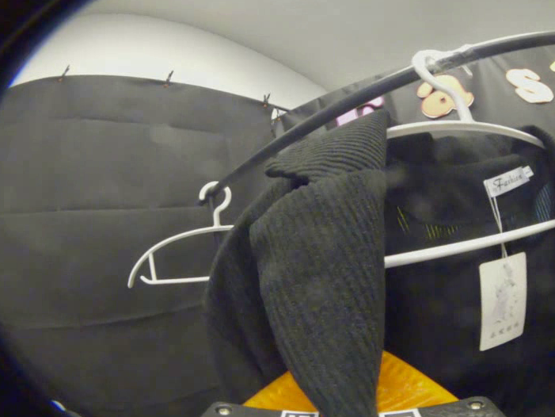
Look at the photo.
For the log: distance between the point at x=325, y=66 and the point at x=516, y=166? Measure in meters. Approximately 3.042 meters
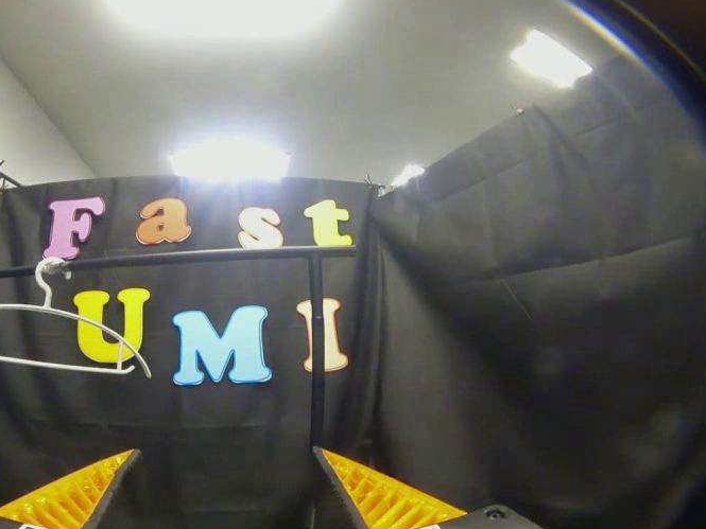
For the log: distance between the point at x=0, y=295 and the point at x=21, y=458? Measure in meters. Approximately 0.746 meters
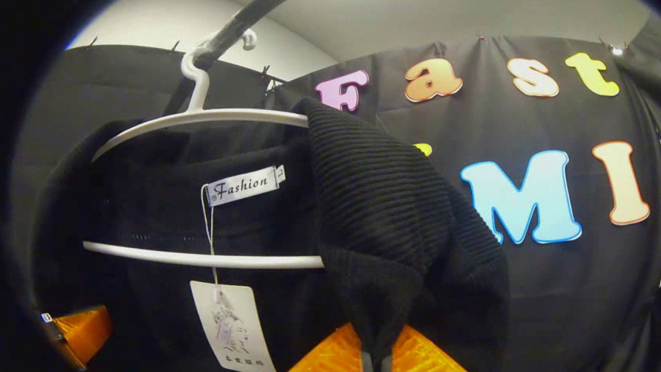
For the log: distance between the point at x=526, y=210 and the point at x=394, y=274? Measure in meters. Approximately 0.649 meters
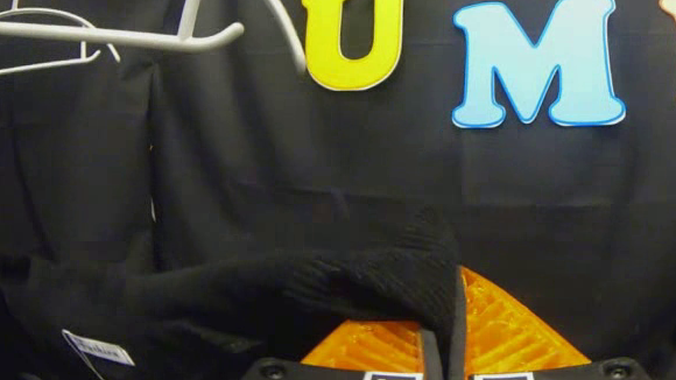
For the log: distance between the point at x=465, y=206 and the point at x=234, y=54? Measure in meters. Approximately 0.724 meters
